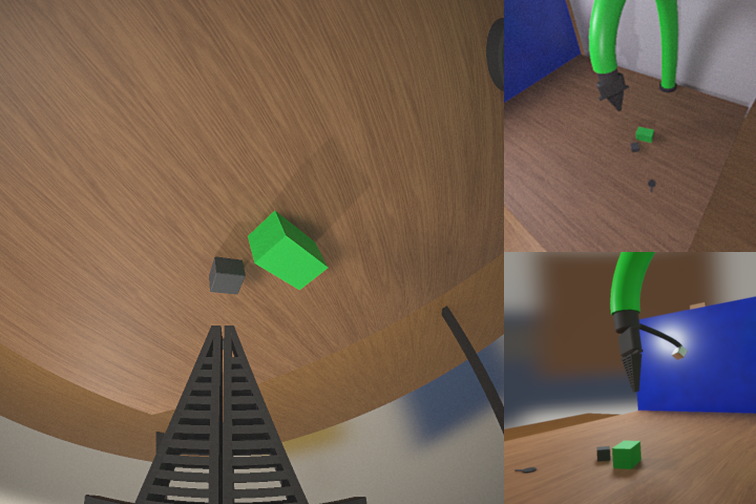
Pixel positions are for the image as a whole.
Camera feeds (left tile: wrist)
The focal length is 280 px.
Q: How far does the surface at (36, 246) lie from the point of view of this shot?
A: 239 mm
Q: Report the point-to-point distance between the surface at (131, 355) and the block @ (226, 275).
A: 240 mm
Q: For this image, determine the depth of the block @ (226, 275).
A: 275 mm
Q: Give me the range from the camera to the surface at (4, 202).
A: 199 mm
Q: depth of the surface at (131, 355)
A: 392 mm
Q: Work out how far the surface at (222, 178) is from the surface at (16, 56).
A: 206 mm
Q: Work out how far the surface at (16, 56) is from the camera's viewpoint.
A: 125 mm
